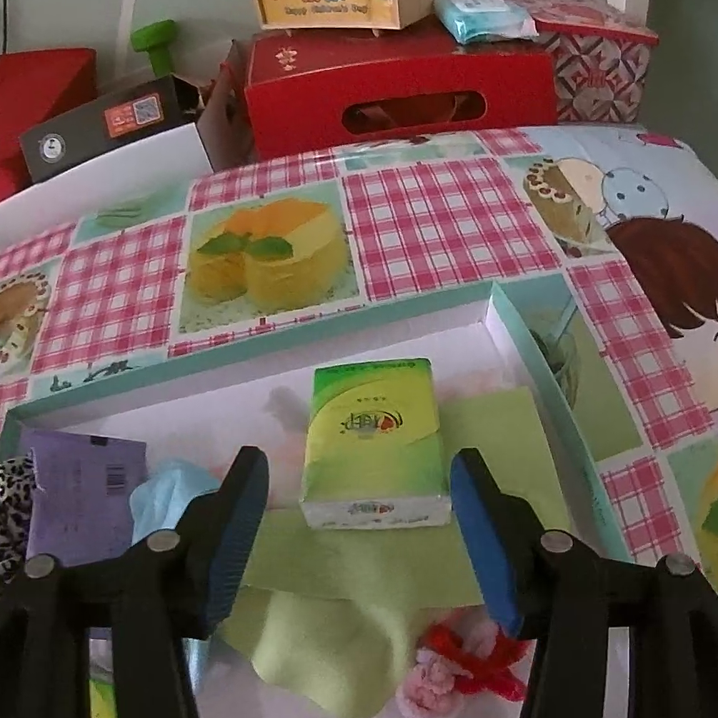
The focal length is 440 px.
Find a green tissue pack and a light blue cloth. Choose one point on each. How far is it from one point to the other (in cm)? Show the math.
Green tissue pack: pixel (376, 461), depth ≈ 13.6 cm
Light blue cloth: pixel (158, 504), depth ≈ 15.3 cm
Difference in the image plane ≈ 8.8 cm
Depth difference = 15.3 - 13.6 = 1.7 cm
Total distance = sqrt(difference in the image plane^2 + depth difference^2) = sqrt(8.8^2 + 1.7^2) = 9.0 cm
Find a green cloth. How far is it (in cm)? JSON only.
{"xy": [328, 619], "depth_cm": 13.3}
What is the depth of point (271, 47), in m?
0.45
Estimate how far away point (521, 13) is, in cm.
36.4
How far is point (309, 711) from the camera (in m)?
0.13
